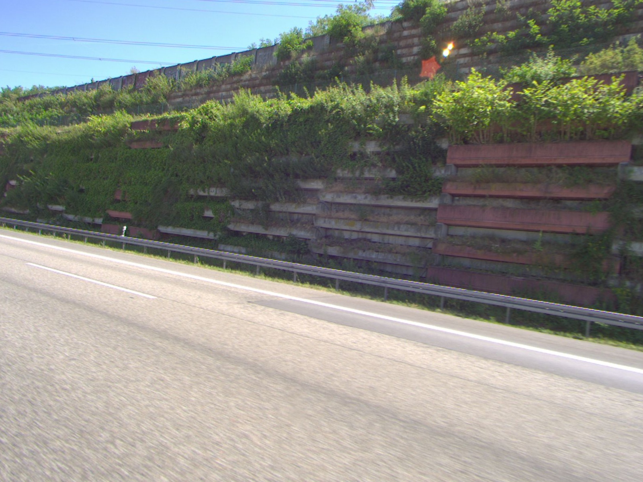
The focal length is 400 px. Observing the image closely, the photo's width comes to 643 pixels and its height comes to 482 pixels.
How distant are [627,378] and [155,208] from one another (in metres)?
25.4

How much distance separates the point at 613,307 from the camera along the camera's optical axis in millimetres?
12482

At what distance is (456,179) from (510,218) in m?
2.64

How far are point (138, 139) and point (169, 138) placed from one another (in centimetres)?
350

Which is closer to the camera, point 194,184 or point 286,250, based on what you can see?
point 286,250

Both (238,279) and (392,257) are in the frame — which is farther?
(392,257)

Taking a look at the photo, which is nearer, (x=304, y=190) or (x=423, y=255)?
(x=423, y=255)

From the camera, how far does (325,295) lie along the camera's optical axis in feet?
42.4

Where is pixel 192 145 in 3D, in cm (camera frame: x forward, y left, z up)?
(2548, 817, 586)

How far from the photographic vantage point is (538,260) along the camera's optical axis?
46.2 feet

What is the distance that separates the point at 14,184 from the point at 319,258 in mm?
35051

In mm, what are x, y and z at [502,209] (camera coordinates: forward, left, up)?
(15082, -6909, 1161)

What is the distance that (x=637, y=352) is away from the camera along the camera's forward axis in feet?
29.9

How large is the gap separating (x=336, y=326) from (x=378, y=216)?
418 inches

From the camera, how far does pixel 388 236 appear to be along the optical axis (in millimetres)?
18103

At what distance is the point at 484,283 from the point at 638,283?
4.58 metres

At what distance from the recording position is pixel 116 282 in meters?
10.3

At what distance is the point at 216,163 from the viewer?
2381cm

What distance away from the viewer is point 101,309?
699 cm

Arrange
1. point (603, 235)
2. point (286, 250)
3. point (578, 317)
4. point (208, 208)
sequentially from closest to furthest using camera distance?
point (578, 317) → point (603, 235) → point (286, 250) → point (208, 208)

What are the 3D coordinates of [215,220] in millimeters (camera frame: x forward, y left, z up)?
(22964, 6100, 1130)

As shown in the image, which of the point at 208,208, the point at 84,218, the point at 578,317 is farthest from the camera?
the point at 84,218

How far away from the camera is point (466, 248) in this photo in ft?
50.7
